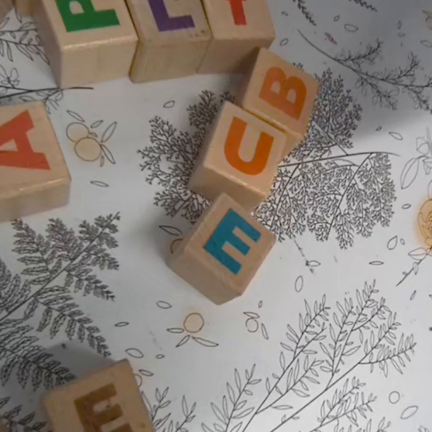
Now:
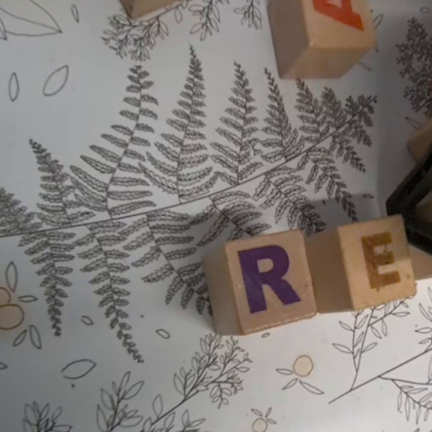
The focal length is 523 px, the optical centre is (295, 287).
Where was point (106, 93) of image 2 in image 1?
out of view
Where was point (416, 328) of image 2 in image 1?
out of view
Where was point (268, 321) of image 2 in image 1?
out of view
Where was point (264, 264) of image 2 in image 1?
out of view
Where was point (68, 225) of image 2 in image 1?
out of view
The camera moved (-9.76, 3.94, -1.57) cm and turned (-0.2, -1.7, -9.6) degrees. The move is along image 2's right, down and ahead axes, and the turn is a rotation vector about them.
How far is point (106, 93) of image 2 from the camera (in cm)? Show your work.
Match in image 1: out of view, so can't triangulate
Depth ≈ 18.6 cm
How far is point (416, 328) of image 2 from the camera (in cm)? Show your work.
Match in image 1: out of view, so can't triangulate
Depth ≈ 23.5 cm
